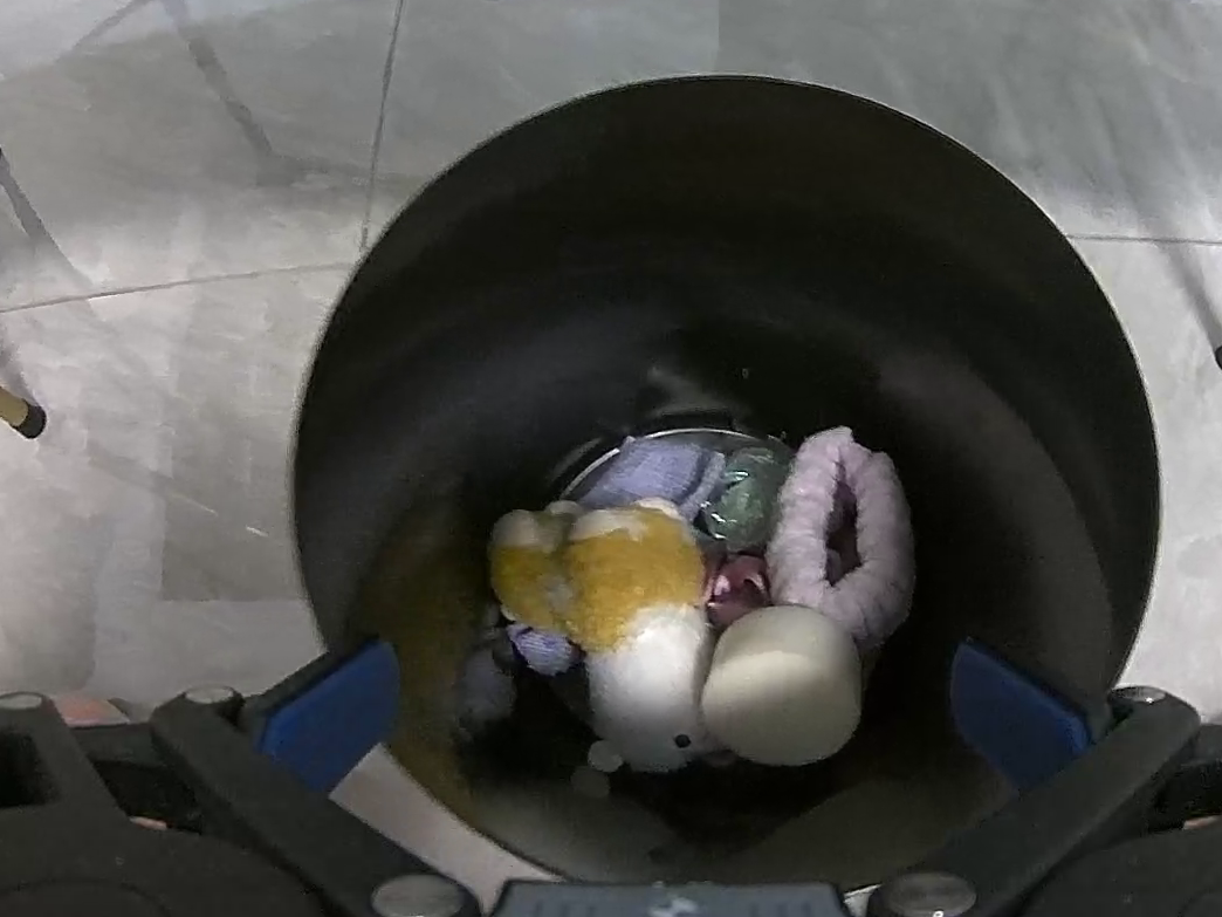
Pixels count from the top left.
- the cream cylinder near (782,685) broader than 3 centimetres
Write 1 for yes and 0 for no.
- 1
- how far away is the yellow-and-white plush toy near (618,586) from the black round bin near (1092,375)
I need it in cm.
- My estimate is 19.1 centimetres.
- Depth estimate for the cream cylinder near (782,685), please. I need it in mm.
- 315 millimetres, roughly.
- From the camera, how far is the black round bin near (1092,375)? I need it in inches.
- 8.7 inches.
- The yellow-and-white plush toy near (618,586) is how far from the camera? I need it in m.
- Close to 0.331 metres.
